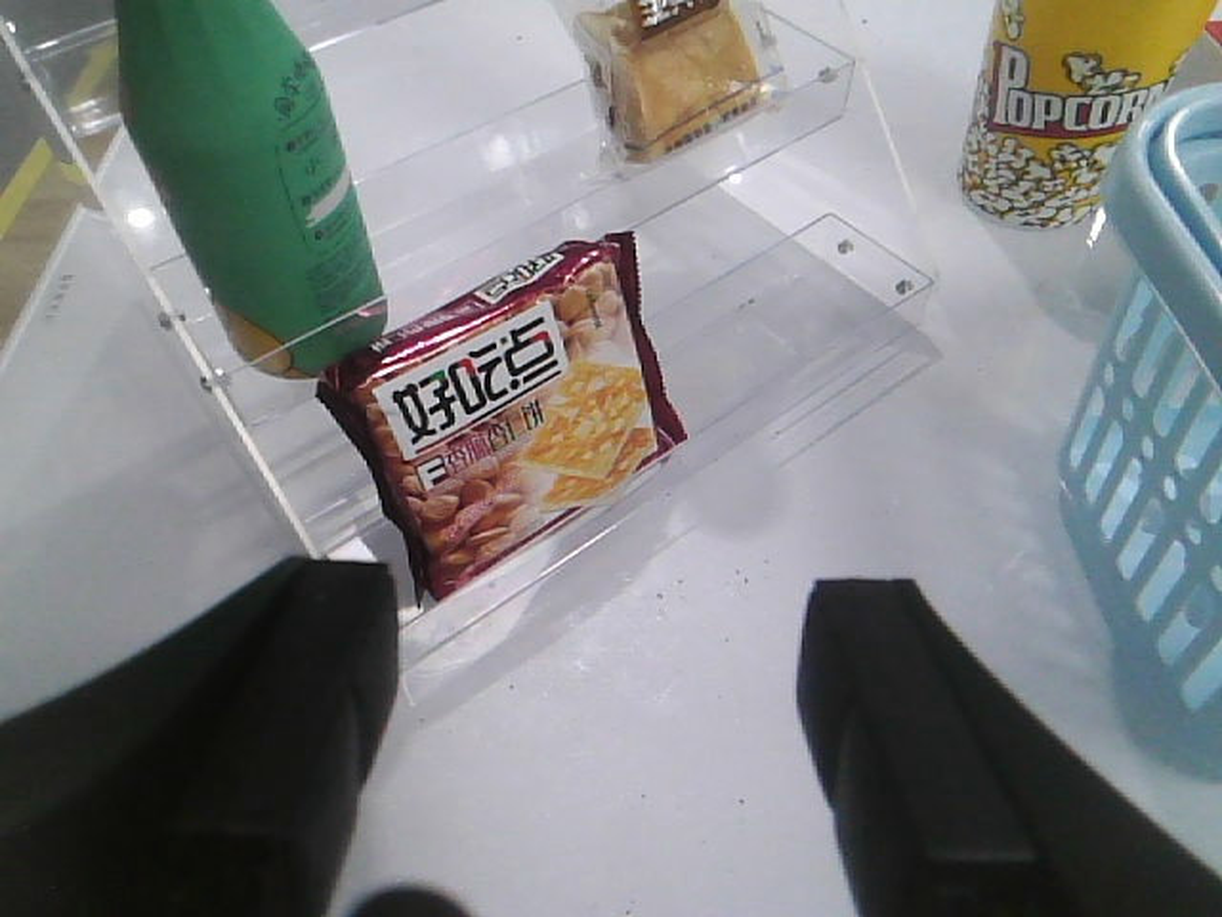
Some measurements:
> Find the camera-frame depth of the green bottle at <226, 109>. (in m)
Somewhere near 0.296 metres.
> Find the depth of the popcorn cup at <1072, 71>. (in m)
Somewhere near 0.494 metres.
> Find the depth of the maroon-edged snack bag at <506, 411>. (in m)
Somewhere near 0.384 metres.
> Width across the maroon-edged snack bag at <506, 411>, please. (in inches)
About 5.3 inches.
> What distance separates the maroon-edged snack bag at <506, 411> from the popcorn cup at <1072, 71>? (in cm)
They're about 35.2 centimetres apart.
